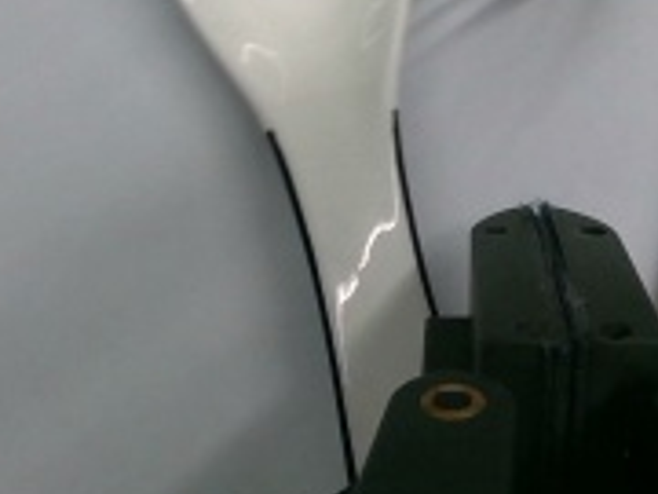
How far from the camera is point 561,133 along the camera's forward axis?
0.415 ft

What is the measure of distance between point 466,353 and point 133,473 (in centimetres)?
5.3

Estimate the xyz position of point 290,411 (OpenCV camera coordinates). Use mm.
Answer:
(-5, 23, 113)

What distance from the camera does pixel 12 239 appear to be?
12.6cm

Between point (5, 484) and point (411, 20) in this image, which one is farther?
point (411, 20)

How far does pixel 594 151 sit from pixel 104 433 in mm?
84

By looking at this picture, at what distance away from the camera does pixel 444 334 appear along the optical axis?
0.277 feet

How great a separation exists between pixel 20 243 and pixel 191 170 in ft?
0.09

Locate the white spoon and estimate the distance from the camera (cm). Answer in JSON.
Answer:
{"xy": [297, 23], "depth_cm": 12.7}

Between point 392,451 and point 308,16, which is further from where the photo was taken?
point 308,16

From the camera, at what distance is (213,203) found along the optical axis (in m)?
0.12

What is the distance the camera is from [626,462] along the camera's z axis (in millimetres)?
73

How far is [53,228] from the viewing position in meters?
0.13

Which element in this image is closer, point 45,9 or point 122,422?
point 122,422

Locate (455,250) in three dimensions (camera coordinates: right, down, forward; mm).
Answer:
(19, 1, 119)

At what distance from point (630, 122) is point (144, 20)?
8.4 cm

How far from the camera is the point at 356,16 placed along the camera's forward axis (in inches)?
5.01

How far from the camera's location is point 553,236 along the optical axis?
0.305 ft
